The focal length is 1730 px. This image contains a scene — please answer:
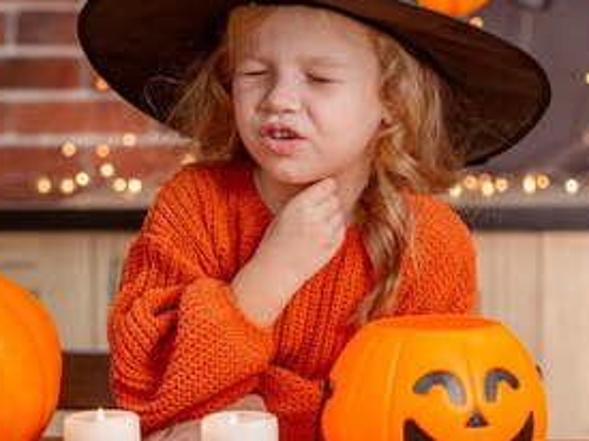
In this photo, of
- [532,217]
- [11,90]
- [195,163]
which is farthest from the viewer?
[11,90]

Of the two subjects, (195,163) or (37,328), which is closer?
(37,328)

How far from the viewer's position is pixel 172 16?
1612 mm

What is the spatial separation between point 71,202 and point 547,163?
36.7 inches

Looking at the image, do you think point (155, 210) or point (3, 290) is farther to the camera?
point (155, 210)

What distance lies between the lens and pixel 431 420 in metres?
1.19

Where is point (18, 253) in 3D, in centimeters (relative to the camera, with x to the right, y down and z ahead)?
(-42, 5, 264)

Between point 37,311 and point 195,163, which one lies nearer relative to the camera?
point 37,311

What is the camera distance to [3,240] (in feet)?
8.66

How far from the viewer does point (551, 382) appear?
2.65 m

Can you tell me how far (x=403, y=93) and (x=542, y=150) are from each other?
1576mm

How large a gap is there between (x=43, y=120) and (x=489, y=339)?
78.9 inches

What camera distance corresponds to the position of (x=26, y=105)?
3129 mm

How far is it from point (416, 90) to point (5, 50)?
5.41 ft

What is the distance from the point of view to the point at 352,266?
64.1 inches

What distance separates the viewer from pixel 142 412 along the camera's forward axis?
1451 mm

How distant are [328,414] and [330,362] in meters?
0.37

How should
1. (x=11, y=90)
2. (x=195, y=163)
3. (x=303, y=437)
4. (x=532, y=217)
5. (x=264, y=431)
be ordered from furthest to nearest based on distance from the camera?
(x=11, y=90)
(x=532, y=217)
(x=195, y=163)
(x=303, y=437)
(x=264, y=431)

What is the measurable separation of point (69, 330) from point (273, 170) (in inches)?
46.3

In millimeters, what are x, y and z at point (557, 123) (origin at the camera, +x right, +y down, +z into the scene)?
(478, -177, 3139)

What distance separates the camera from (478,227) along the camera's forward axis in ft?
8.55

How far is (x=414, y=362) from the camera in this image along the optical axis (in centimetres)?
121

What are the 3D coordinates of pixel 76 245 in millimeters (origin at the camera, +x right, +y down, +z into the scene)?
(-333, 38, 2633)
